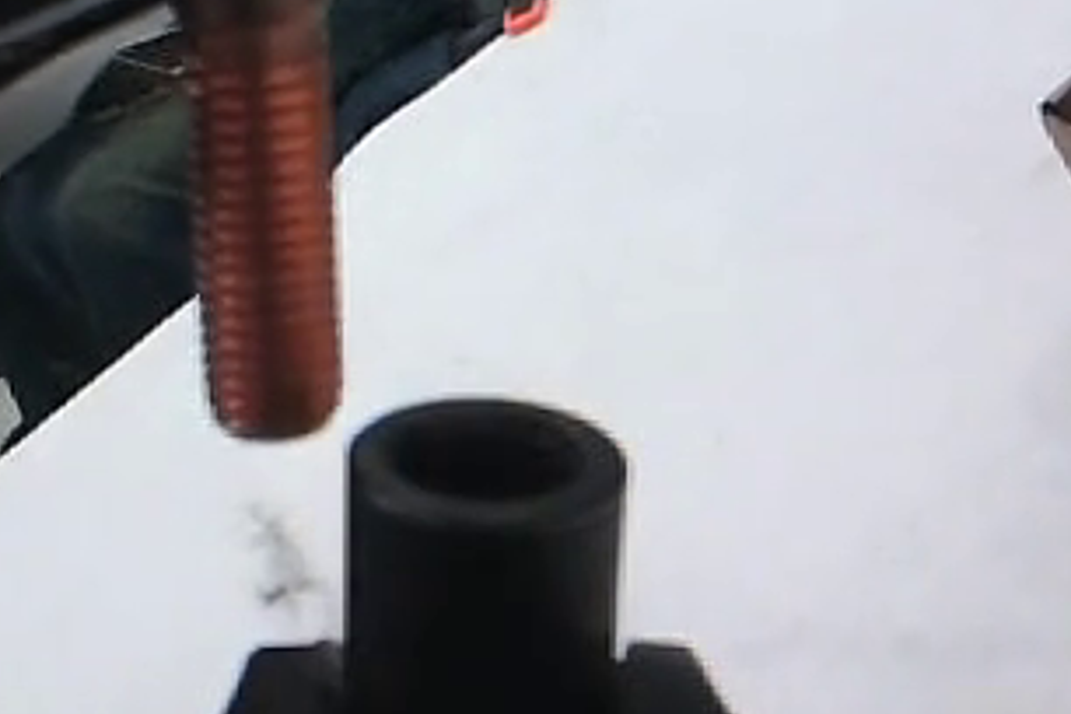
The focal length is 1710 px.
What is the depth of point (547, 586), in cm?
10.0
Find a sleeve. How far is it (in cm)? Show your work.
Location: (484, 593)
Edges: (340, 684), (613, 693)
Size in pixels = sqrt((613 - 340)^2 + (693 - 684)^2) = 273 px
Real size: about 1.7 cm
Distance = focal length * real size / size in pixels = 1710 * 1.7 / 273 = 10.6 cm
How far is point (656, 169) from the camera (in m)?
0.56
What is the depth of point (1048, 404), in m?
0.38
